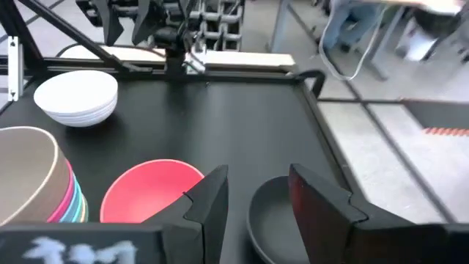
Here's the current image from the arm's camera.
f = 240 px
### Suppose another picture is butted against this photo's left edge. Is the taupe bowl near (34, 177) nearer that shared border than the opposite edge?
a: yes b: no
a

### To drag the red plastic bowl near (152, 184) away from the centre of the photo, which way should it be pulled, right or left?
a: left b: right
a

